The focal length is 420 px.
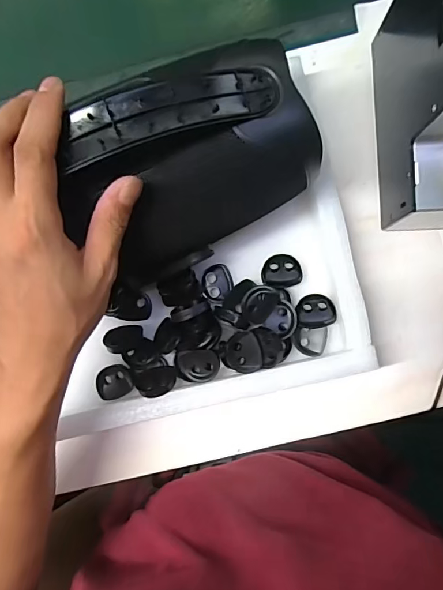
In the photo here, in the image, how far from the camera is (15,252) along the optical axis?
9.18 inches

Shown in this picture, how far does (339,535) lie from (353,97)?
37.6cm

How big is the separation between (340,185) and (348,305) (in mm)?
129

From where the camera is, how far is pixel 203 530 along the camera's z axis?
300 mm

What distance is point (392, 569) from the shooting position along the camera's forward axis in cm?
22.9

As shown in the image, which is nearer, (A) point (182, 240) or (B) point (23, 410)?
(B) point (23, 410)

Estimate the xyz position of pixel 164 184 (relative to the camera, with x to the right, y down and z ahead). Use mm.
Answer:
(-39, -75, 288)

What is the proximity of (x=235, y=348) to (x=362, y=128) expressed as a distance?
0.24m

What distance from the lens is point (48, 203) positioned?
0.24m

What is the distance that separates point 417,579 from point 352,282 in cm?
21.3

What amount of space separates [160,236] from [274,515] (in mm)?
220

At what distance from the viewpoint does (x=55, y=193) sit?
24.1 centimetres

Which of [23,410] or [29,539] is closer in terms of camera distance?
[23,410]

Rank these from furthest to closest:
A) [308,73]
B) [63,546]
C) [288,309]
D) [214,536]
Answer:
[63,546], [308,73], [288,309], [214,536]

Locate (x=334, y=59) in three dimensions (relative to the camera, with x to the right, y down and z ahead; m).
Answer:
(0.111, -0.229, 0.415)

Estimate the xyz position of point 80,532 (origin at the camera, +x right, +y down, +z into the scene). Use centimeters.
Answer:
(-19.1, 32.2, 56.5)

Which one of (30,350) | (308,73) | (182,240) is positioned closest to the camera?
(30,350)

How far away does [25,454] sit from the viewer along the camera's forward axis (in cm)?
27.2

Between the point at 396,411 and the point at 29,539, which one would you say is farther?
the point at 396,411

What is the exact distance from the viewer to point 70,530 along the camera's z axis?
55.9 centimetres

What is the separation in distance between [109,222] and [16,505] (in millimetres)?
201

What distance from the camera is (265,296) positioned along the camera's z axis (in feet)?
1.22

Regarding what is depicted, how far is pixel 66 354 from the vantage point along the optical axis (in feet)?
0.87
